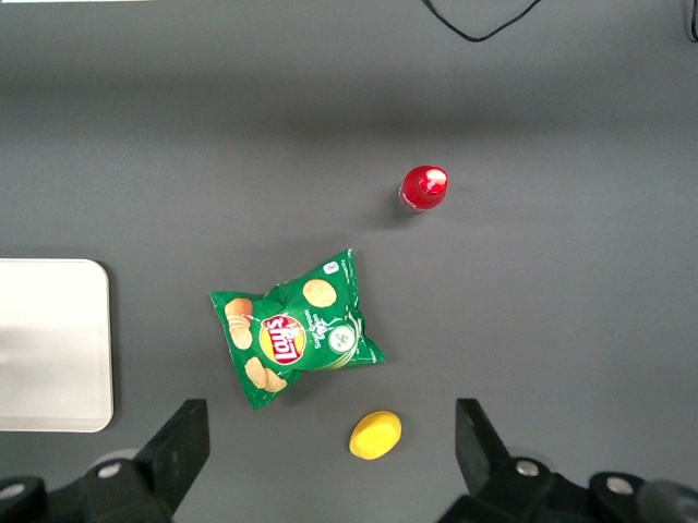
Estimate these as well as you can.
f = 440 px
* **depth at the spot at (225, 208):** 598 mm
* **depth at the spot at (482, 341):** 617 mm
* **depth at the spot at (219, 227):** 600 mm
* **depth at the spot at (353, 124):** 592 mm
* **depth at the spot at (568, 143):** 598 mm
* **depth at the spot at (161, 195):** 597 mm
